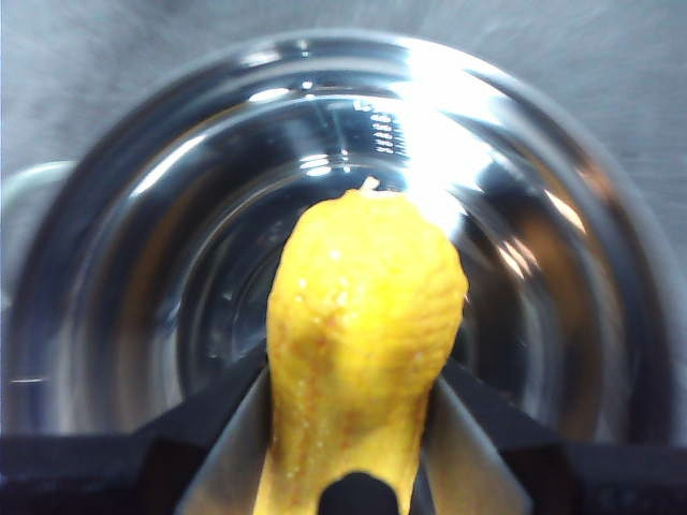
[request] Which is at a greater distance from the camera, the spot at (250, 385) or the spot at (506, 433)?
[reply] spot at (250, 385)
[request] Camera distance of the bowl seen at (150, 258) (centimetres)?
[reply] 21.7
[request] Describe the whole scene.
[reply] A gripper holds a bumpy, rounded yellow object above a shiny, round metal container. The container rests on a grey surface, and bright light reflects off its inside. Something pale and blurry is partly visible at the left edge.
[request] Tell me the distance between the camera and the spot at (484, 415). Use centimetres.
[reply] 8.1
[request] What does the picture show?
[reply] It shows a gripper holding a bumpy yellow object over a shiny metal bowl or pot.
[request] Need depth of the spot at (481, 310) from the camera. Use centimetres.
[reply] 23.6
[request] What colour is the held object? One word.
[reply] Yellow
